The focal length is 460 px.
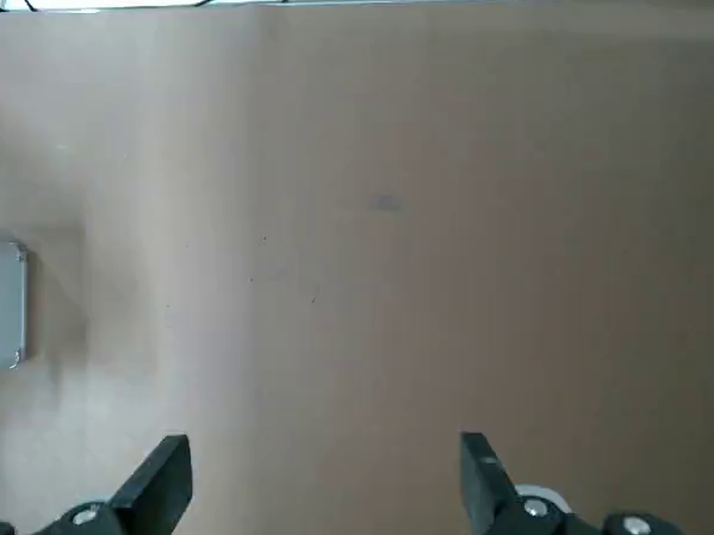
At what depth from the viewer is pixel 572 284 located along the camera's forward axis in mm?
594

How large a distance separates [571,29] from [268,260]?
1.597 feet

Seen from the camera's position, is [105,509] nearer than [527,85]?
Yes

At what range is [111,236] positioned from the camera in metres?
0.603

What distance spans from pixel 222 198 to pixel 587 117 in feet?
1.575

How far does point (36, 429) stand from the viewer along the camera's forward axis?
1.994 feet

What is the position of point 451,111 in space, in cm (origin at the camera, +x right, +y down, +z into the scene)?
(12.0, -20.0, 59.4)

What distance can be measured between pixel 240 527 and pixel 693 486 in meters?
0.596

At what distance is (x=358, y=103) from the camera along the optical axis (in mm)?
596

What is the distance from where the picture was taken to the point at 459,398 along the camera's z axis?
598mm

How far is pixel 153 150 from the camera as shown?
1.973 ft

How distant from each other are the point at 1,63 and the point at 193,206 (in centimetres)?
31.5

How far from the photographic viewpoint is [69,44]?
0.602 meters

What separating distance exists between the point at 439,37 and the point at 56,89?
503 mm

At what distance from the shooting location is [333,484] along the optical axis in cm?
60.2

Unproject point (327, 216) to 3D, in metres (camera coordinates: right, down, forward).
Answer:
(-0.039, -0.066, 0.599)

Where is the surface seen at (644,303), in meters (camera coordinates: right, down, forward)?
(0.371, 0.046, 0.592)

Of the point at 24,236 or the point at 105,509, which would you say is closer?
the point at 105,509

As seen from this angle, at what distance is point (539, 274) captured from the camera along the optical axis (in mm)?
595

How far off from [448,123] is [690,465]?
0.543m
